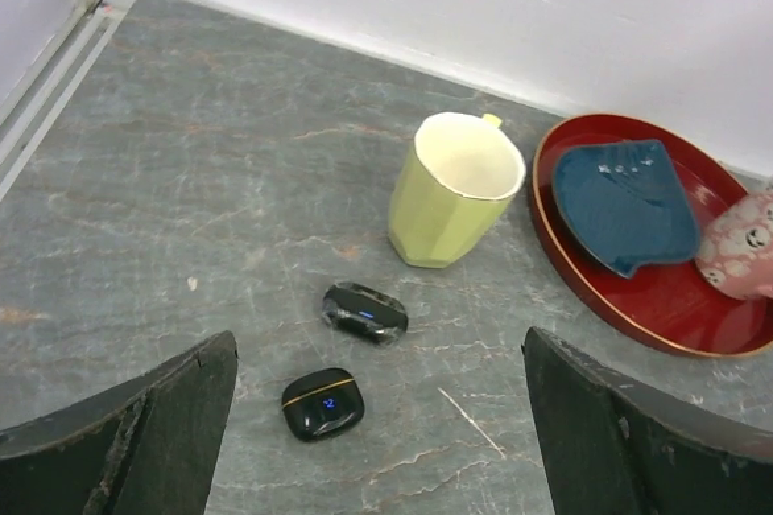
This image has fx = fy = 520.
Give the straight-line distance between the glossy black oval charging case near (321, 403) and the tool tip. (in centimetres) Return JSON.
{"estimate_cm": 20.4}

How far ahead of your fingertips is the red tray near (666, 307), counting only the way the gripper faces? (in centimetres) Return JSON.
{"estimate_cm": 21.2}

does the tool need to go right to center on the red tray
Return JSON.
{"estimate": true}

